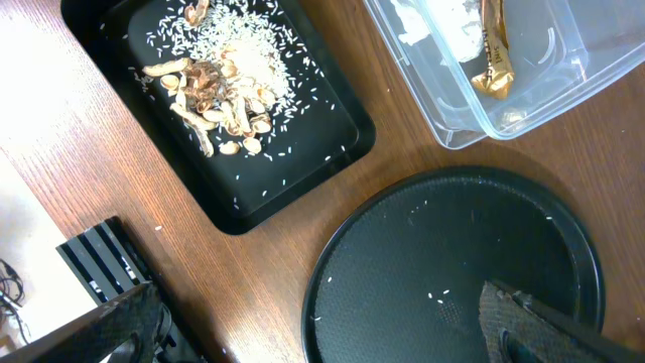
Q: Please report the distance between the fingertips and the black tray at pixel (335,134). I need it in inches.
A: 10.9 in
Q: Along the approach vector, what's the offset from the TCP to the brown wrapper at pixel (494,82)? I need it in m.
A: 0.281 m
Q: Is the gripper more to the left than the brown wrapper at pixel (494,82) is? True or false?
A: true
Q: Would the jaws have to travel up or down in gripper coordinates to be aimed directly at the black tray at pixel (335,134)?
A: down
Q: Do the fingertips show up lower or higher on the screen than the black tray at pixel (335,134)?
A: lower
